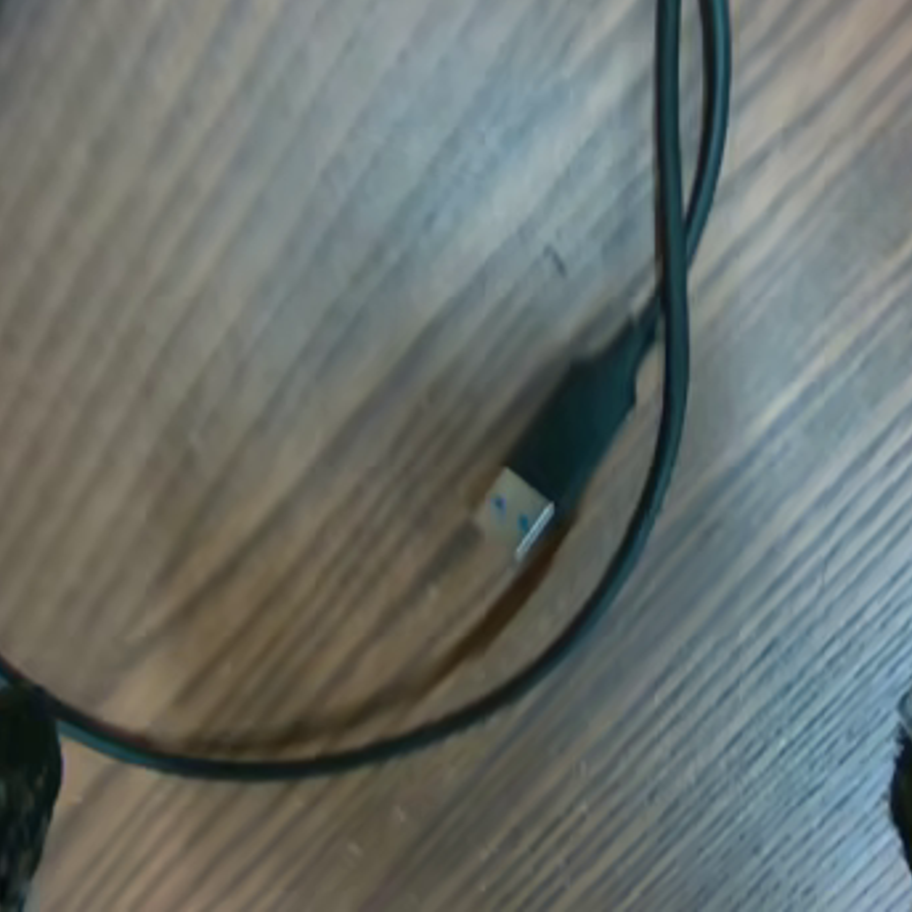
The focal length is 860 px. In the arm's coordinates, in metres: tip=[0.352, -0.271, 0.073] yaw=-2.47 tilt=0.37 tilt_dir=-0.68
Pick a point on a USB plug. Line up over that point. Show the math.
USB plug: pixel (566, 444)
Where the gripper would land: (515, 570)
Offset right in the image ≈ 0.009 m
Offset up in the image ≈ 0.026 m
Image right, in the arm's axes = (cos(yaw), sin(yaw)) = (cos(-2.47), sin(-2.47)) = (-0.783, -0.622)
Image up, in the arm's axes = (-sin(yaw), cos(yaw)) = (0.622, -0.783)
Move = offset right × image right + offset up × image up = 0.009 × (-0.783, -0.622) + 0.026 × (0.622, -0.783) = (0.009, -0.026) m
Target = tip + move = (0.352, -0.271) + (0.009, -0.026) = (0.361, -0.297) m
Distance to move = √(0.009² + (-0.026)²) = 0.028 m
Lined up to begin with (within 0.02 m)? 0.028 ≥ 0.02, so no
